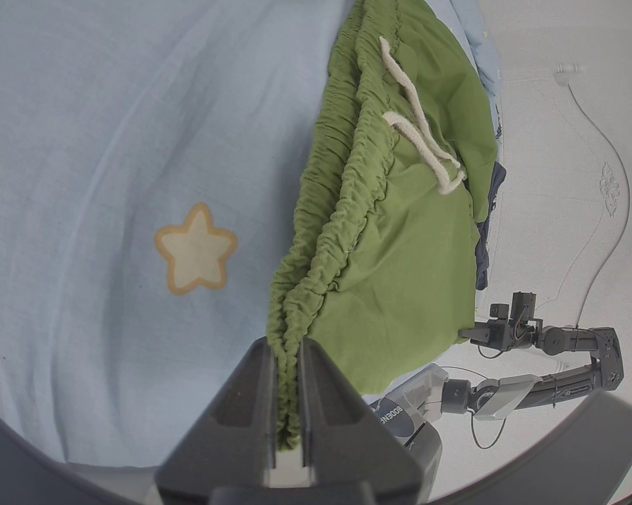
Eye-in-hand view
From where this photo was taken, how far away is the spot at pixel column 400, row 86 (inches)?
The camera is separated from the spot at pixel column 400, row 86 by 5.0 in.
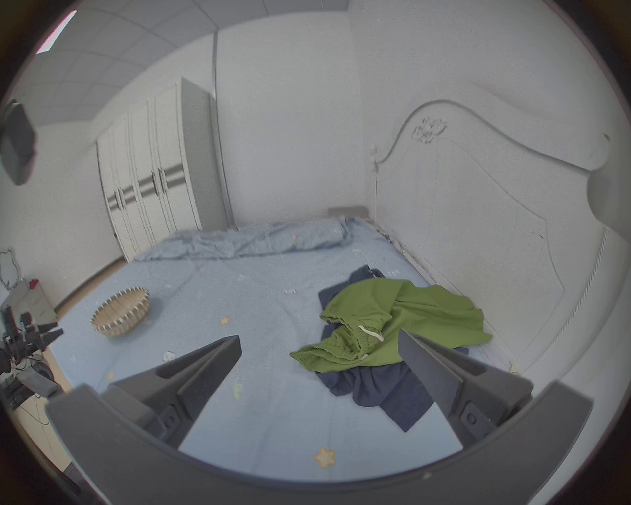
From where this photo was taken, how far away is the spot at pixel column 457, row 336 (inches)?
The camera is separated from the spot at pixel column 457, row 336 by 11.9 in.
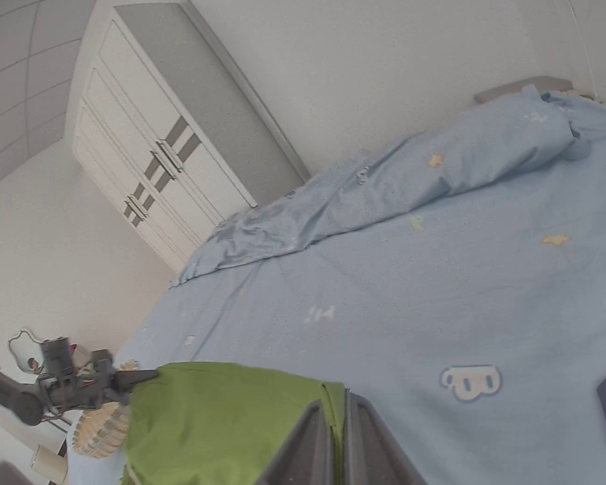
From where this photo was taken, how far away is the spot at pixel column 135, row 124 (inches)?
The camera is separated from the spot at pixel column 135, row 124 by 52.2 in.
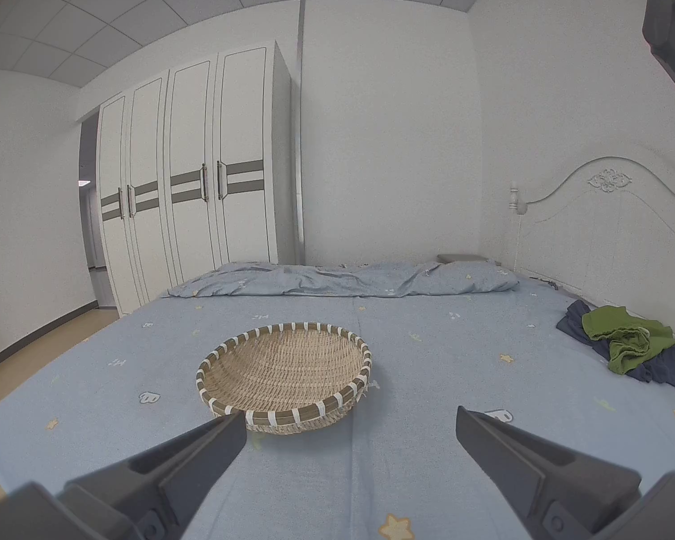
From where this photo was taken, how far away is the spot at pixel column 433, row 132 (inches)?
The camera is separated from the spot at pixel column 433, row 132 by 67.3 in.
